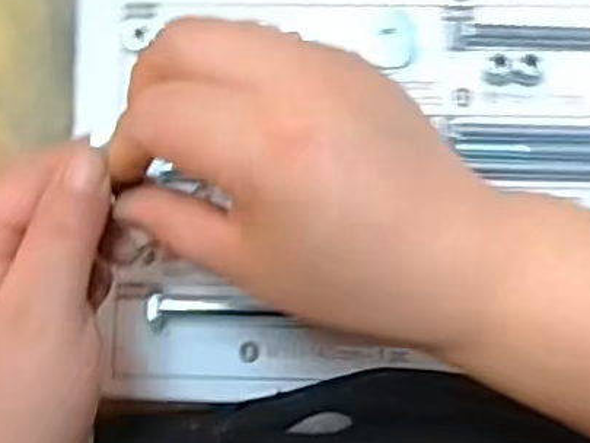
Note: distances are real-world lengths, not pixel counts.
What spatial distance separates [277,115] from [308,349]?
0.18 meters

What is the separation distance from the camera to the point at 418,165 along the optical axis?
0.23 meters

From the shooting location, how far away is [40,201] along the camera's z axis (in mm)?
256

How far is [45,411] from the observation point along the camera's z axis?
0.25 m

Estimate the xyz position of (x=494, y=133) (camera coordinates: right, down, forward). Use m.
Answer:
(0.086, -0.041, 0.373)

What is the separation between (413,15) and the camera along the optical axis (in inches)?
14.78

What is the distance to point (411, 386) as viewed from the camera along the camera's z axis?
14.09 inches

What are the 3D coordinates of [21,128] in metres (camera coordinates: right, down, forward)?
(-0.127, -0.043, 0.367)

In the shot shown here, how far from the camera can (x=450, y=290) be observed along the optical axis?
0.23 m

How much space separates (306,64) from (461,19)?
175 mm

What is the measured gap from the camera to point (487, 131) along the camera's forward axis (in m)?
0.37

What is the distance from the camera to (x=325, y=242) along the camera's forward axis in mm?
221

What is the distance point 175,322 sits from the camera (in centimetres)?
36.6

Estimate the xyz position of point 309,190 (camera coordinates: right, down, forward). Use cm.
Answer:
(0.3, -0.9, 21.3)
